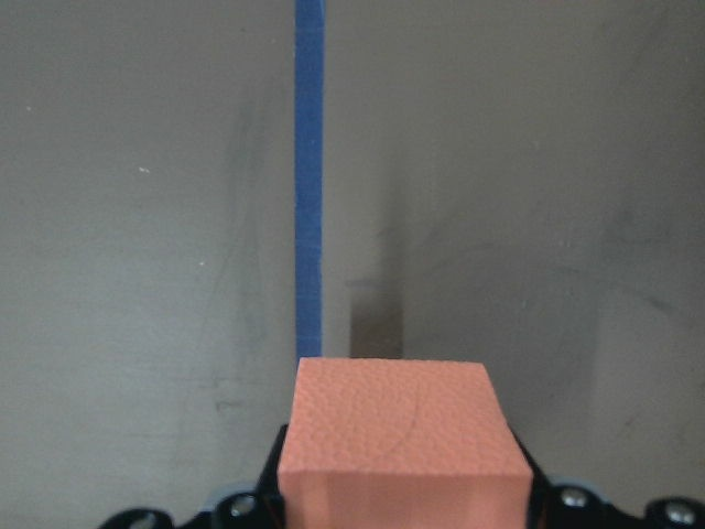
**Question:** Any idea how far the point at x=335, y=228 is from the orange block seen at x=399, y=425 in millimeters? No need to be exact. Digits only.
**Answer:** 78

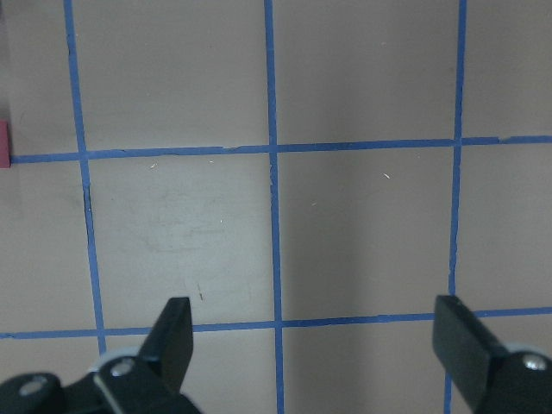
**Question:** Any idea how far the point at x=42, y=247 is from the red-pink block seen at x=4, y=142 in millimeters? No need to be exact. Digits only.
**Answer:** 140

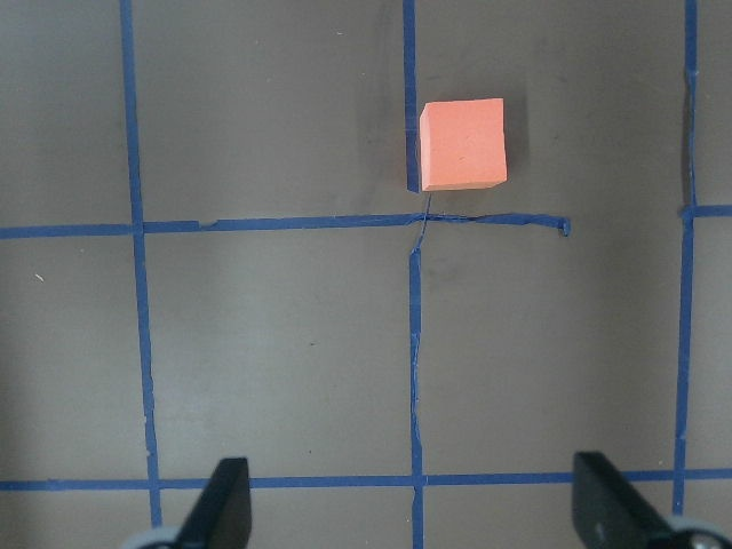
**Question:** Any idea how far the point at x=287, y=109 is from the point at x=72, y=484 in millimeters? No need to be exact. Digits only.
**Answer:** 400

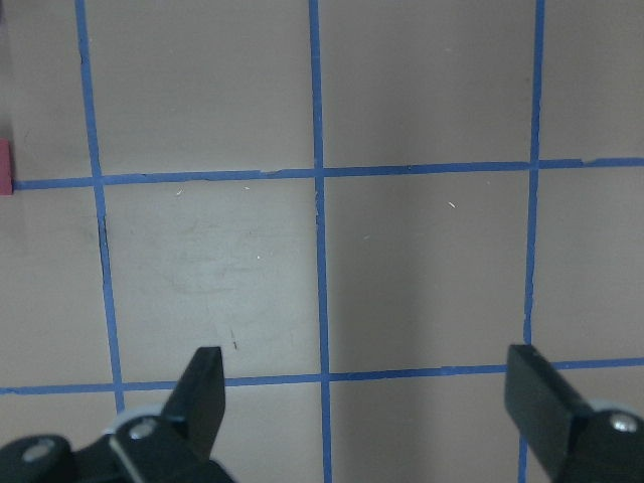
**Question:** Any idea how far the red-pink block seen at x=5, y=167 is from the point at x=79, y=28 in millimeters? No need to be exact. Digits only.
**Answer:** 167

